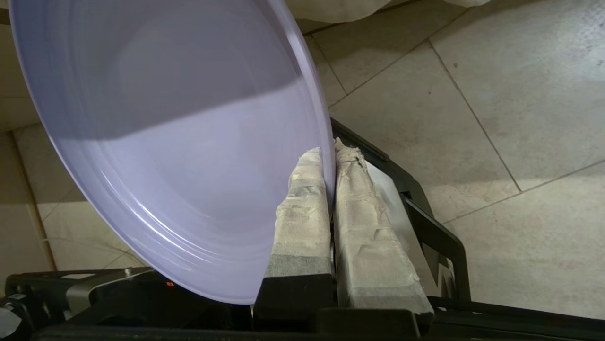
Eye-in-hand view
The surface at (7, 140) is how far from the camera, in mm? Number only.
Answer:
1221
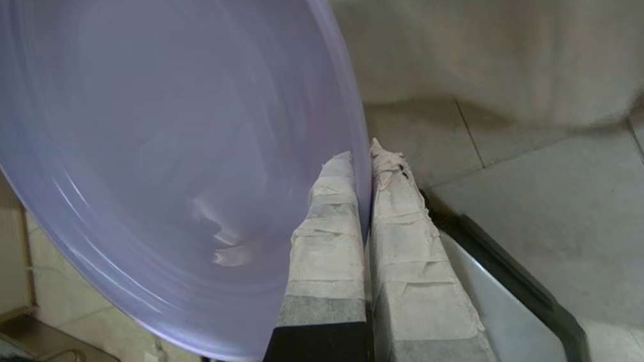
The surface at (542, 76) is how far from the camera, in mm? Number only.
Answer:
242
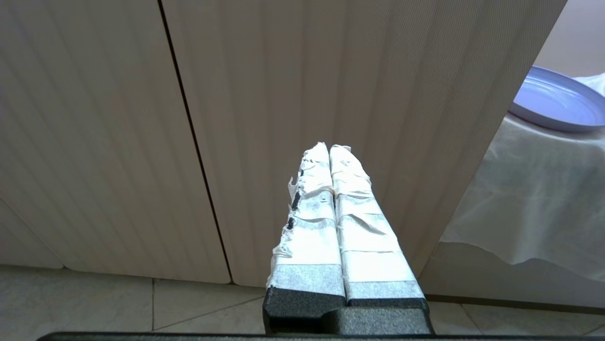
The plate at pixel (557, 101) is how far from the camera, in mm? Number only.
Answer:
517
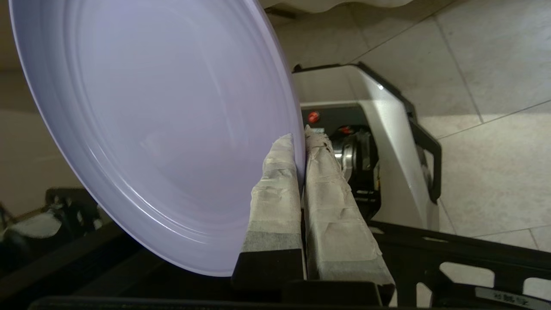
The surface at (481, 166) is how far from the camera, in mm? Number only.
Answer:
805
